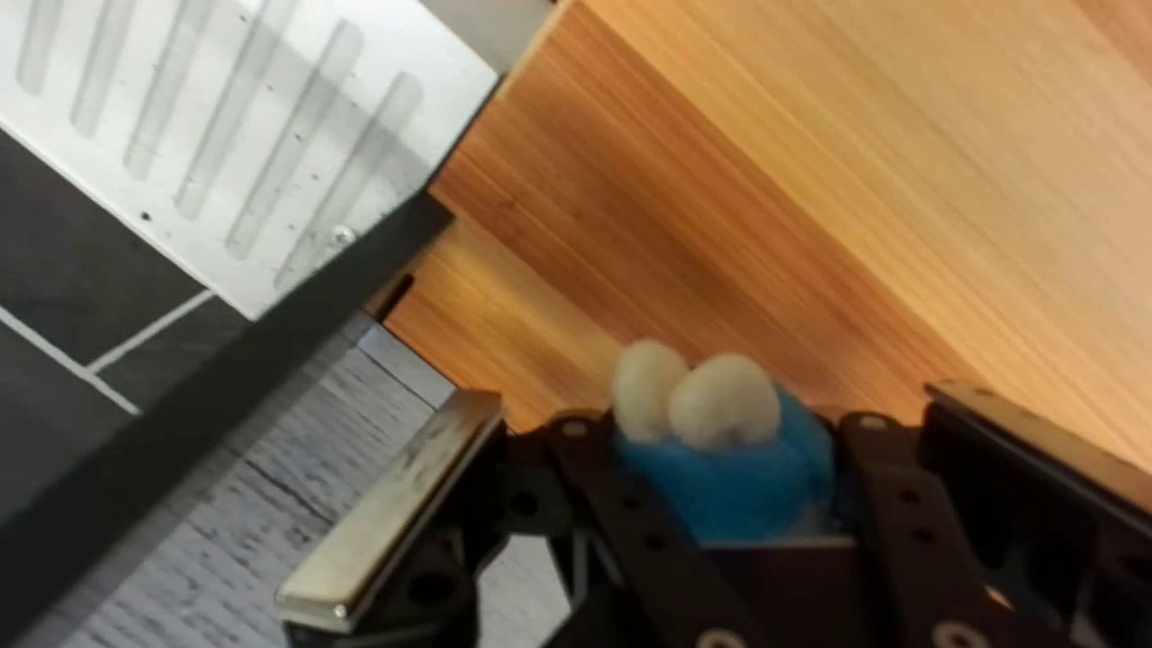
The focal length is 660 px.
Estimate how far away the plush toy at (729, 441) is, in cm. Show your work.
Physical size ≈ 4.0 cm
Endpoints: (617, 441), (830, 441)
Size in the image = 830 - 617 = 213 px
Distance = focal length * physical size / size in the image = 660 * 4.0 / 213 = 12.4 cm
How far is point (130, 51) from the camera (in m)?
0.18
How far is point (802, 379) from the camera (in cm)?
18.1
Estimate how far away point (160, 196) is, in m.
0.20
